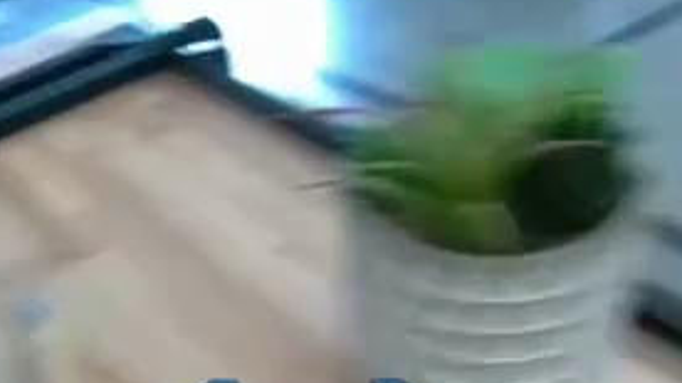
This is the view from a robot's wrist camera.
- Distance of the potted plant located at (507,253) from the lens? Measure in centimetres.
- ~32.1 centimetres
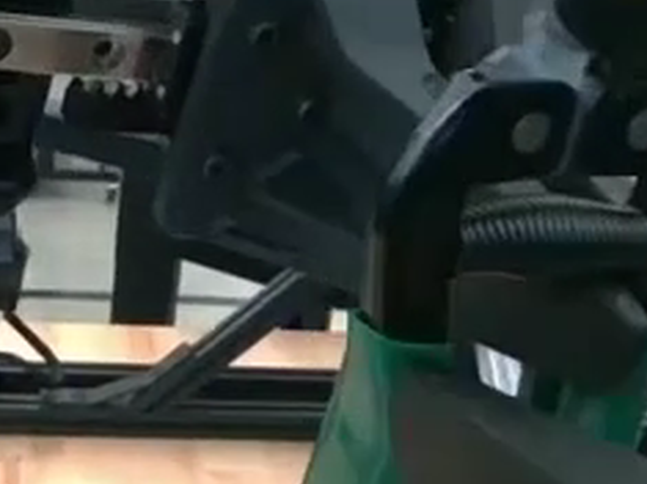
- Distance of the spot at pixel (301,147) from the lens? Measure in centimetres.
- ~15.4 centimetres
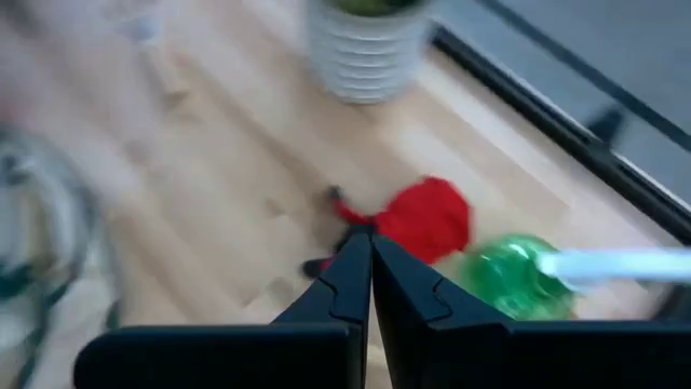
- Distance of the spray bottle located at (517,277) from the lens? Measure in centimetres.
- ~30.0 centimetres
